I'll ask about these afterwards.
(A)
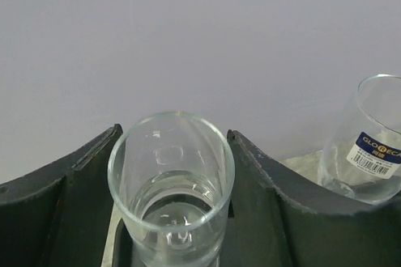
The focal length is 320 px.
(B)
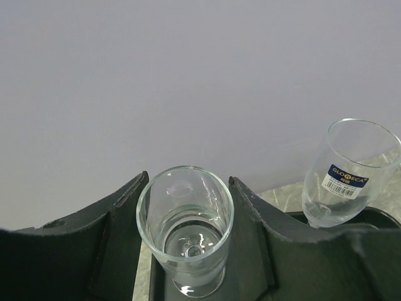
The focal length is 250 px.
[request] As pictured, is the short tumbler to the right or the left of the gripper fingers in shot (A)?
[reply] right
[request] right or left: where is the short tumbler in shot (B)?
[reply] right
